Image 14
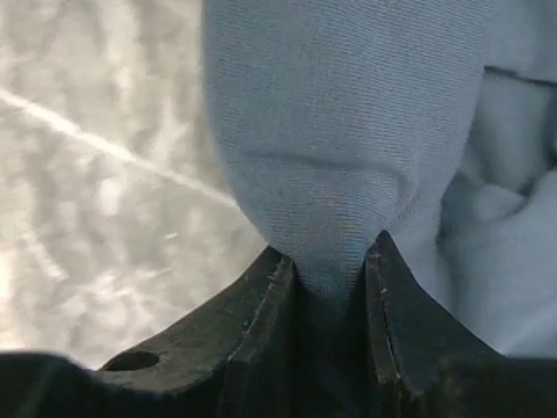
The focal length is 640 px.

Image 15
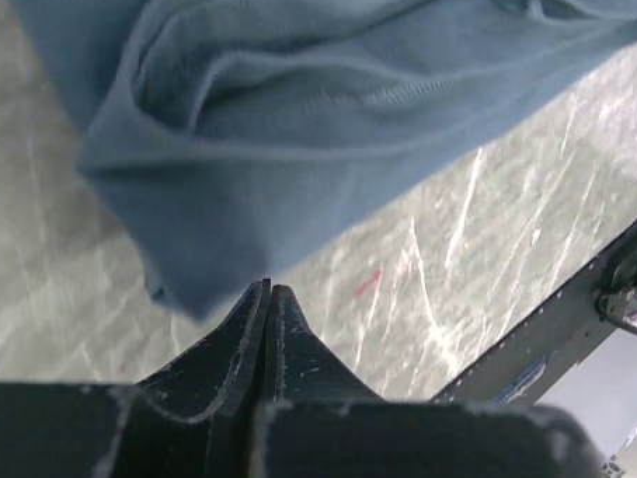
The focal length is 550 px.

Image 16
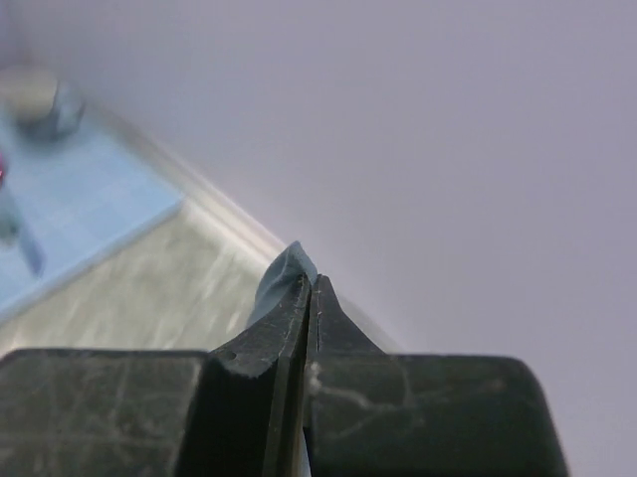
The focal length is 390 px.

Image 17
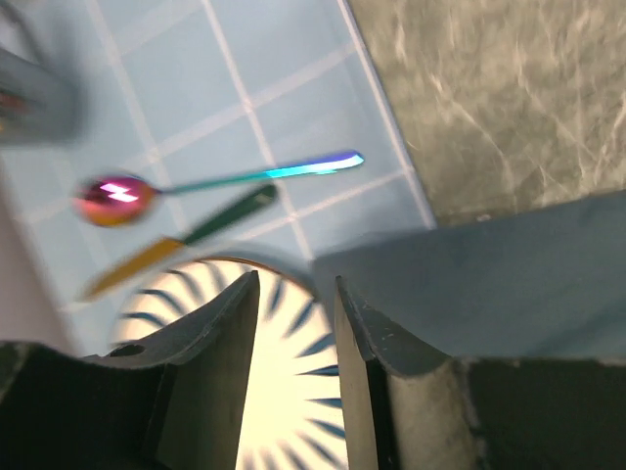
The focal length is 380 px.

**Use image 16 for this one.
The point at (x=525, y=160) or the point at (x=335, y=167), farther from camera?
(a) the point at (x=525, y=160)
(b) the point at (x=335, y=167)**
(b) the point at (x=335, y=167)

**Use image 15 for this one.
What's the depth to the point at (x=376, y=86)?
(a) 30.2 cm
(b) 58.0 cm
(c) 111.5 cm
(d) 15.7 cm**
(d) 15.7 cm

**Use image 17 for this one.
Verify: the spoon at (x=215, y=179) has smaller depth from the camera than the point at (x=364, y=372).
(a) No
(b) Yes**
(a) No

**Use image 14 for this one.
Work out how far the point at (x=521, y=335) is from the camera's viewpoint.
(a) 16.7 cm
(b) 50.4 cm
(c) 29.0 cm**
(a) 16.7 cm

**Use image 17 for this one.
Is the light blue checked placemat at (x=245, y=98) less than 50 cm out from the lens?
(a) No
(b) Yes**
(b) Yes

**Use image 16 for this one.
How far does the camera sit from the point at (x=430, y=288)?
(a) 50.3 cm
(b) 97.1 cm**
(a) 50.3 cm

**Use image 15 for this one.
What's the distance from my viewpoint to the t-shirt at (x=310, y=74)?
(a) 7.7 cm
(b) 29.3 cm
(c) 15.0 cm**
(c) 15.0 cm

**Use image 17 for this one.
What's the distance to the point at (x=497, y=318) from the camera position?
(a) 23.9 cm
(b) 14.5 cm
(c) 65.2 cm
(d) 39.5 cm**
(a) 23.9 cm

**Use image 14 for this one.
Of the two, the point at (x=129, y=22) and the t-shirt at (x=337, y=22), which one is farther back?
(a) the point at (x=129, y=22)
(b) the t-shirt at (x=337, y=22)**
(a) the point at (x=129, y=22)

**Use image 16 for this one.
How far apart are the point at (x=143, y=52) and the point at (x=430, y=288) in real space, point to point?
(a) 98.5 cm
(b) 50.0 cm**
(b) 50.0 cm

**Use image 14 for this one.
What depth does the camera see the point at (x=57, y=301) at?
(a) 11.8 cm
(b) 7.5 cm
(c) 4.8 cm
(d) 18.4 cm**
(d) 18.4 cm

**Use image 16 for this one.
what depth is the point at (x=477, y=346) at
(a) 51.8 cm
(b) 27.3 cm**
(a) 51.8 cm

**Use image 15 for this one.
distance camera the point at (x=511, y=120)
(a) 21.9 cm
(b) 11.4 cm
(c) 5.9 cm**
(a) 21.9 cm

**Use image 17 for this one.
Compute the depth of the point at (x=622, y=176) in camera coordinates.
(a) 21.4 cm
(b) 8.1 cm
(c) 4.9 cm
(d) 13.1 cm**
(a) 21.4 cm

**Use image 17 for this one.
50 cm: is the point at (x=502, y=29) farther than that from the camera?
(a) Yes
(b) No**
(b) No

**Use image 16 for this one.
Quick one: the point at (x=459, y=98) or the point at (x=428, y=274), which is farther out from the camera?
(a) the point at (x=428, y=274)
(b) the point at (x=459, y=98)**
(a) the point at (x=428, y=274)

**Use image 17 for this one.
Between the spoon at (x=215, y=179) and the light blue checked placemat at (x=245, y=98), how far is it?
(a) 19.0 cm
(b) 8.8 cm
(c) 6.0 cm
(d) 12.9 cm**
(c) 6.0 cm

